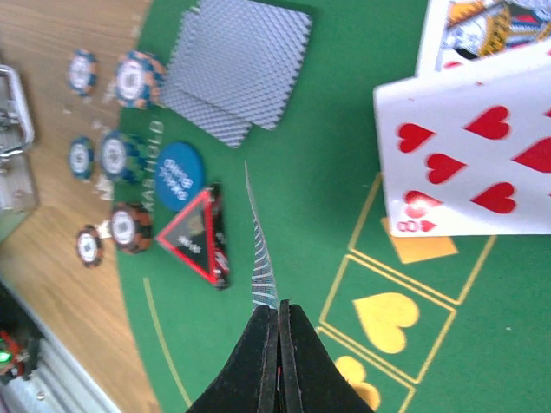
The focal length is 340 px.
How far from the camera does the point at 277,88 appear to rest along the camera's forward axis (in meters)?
0.188

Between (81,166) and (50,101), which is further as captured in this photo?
(50,101)

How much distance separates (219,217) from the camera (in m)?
0.219

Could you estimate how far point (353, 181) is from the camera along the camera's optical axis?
0.171 meters

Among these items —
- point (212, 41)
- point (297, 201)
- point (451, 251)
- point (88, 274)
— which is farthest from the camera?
point (88, 274)

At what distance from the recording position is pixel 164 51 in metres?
0.240

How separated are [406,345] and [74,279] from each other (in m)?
0.315

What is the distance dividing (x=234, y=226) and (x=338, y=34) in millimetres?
124

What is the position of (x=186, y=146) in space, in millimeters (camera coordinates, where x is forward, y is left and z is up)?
(230, 60, 41)

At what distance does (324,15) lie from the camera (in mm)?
174

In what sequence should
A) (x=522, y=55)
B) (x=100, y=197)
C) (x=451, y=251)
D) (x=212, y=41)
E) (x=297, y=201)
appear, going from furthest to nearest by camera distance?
(x=100, y=197)
(x=212, y=41)
(x=297, y=201)
(x=451, y=251)
(x=522, y=55)

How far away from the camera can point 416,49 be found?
0.495 feet

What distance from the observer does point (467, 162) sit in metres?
0.138

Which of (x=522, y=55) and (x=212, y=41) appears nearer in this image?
(x=522, y=55)

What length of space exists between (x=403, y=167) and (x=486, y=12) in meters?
0.068

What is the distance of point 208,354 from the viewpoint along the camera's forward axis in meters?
0.236

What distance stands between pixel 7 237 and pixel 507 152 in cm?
51.6

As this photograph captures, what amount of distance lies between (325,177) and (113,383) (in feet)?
0.928

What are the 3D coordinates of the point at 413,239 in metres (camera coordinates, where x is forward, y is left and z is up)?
(0.157, -0.064, -0.015)

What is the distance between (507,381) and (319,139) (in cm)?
13.7

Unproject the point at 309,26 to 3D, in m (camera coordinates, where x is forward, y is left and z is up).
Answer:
(0.173, -0.017, 0.092)

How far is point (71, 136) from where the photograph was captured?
1.054ft
